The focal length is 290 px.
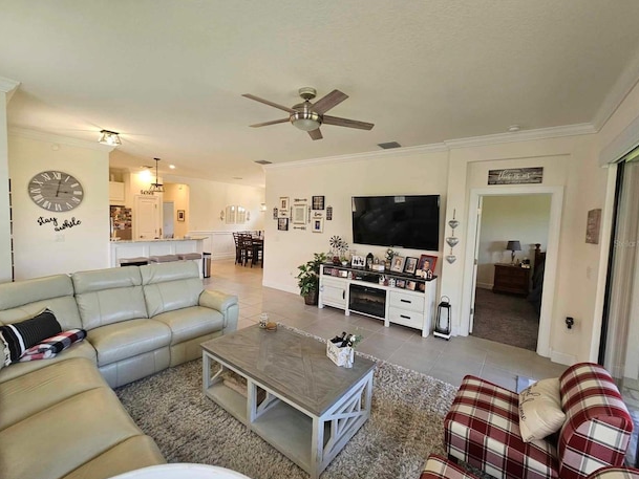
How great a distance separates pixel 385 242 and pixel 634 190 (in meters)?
2.75

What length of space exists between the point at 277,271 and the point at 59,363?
4.37 m

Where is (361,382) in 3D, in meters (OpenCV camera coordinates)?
(0.30, 1.03, 2.05)

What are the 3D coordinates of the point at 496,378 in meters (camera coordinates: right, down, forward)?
(1.79, 1.42, 2.89)

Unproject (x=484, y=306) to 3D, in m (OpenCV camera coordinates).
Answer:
(3.10, 1.27, 5.40)

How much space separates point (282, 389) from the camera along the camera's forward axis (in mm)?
1835

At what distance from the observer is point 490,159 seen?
12.2 feet

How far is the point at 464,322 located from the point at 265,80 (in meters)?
3.84

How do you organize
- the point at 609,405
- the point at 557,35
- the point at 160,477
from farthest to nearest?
the point at 557,35
the point at 609,405
the point at 160,477

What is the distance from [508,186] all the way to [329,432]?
3491 mm

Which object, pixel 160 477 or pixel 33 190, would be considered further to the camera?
pixel 33 190

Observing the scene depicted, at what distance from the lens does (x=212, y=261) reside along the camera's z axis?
9.66 metres

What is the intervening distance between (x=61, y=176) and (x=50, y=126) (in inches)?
35.1

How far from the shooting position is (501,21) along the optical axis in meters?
1.64

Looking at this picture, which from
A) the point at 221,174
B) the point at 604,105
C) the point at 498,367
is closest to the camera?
the point at 604,105

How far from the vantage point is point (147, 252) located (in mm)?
5866

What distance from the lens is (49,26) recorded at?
71.9 inches

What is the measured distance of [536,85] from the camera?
2.33 metres

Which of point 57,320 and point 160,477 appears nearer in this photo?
point 160,477

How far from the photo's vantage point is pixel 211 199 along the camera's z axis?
944 cm

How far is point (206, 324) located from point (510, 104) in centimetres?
369

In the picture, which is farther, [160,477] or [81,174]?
[81,174]

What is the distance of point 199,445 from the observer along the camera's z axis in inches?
73.4
